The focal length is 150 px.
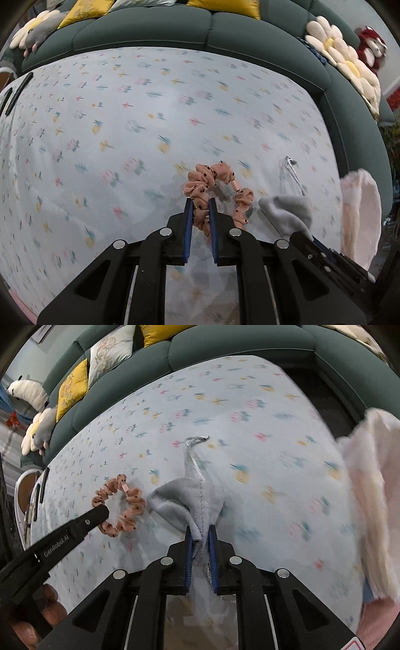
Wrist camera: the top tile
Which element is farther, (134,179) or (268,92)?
(268,92)

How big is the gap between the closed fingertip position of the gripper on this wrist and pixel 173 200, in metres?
0.03

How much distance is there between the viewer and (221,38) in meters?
0.48

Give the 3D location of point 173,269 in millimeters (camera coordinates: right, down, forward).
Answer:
(-26, 105, 122)

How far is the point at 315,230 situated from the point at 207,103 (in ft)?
0.79

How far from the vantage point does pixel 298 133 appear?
0.699ft

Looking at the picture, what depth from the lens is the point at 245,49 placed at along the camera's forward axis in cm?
50.3

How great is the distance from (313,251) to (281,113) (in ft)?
0.69

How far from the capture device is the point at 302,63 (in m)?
0.51

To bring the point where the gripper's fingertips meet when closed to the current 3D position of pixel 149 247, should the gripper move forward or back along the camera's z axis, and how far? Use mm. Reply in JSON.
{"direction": "back", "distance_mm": 68}

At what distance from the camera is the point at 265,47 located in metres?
0.49

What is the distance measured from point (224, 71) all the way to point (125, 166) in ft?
0.74

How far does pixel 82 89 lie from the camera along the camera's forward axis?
0.593ft

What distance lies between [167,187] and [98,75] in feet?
0.77

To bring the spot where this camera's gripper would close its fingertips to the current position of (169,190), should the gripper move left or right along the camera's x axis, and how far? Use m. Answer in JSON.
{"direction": "left", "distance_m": 0.032}

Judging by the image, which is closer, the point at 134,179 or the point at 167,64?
the point at 134,179

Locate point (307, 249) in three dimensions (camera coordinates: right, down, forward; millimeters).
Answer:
(103, 84, 102)

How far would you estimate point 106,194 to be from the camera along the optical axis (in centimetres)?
13.8

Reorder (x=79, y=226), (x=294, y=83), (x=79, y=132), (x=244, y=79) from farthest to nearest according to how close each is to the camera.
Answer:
(x=294, y=83) → (x=244, y=79) → (x=79, y=132) → (x=79, y=226)

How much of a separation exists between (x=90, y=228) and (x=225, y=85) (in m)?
0.27

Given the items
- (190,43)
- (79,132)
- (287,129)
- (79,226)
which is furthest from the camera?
(190,43)

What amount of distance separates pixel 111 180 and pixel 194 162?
0.09 m

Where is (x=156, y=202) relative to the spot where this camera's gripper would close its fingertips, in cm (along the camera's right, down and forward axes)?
(-4.3, 0.5, 1.5)

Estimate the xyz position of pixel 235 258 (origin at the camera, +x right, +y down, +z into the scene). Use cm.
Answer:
(1.6, 4.6, 6.2)

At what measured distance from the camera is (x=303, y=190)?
0.18 metres

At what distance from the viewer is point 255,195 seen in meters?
0.17

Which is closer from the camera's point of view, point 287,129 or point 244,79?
point 287,129
